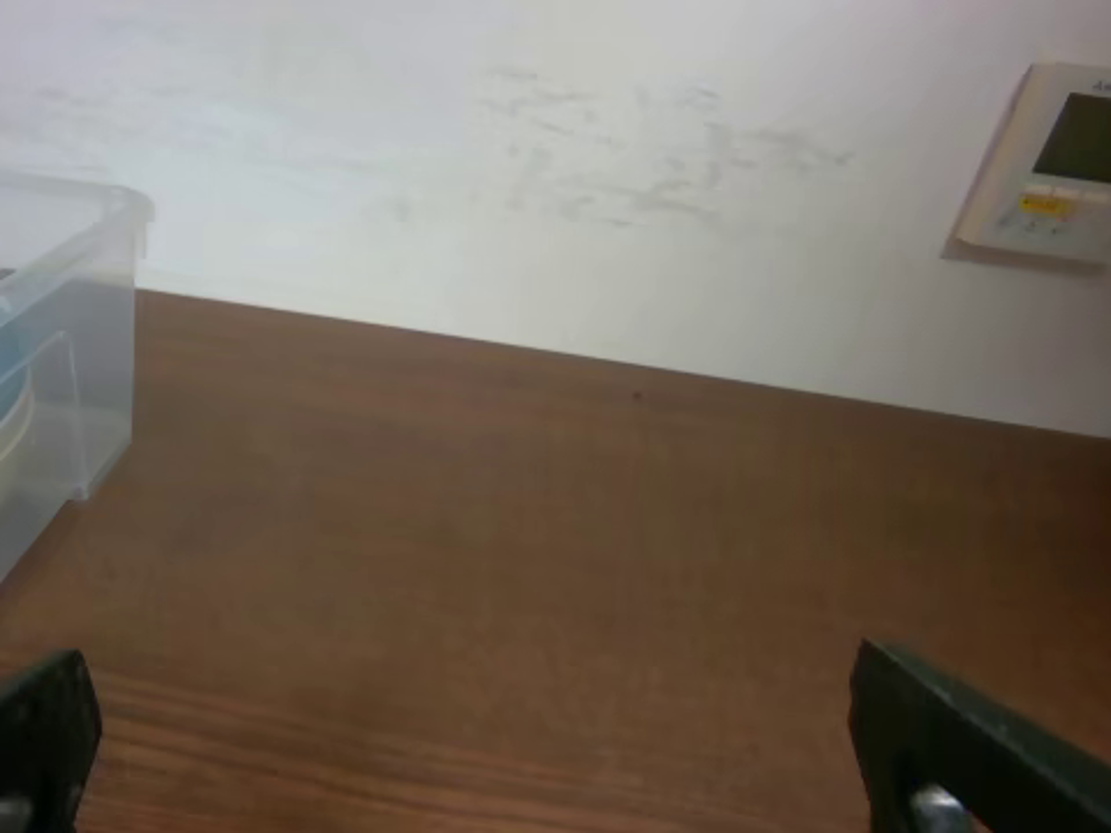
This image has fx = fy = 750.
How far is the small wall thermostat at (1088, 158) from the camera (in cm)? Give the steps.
True size: about 12.6 cm
Endpoints: (1073, 257), (1102, 70)
Size in pixels = sqrt((1102 - 1073)^2 + (257 - 70)^2) = 189 px
Depth = focal length * true size / size in pixels = 750 * 12.6 / 189 = 50.0 cm
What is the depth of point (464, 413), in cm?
51.3
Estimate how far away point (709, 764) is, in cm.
29.3
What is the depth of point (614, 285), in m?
0.595
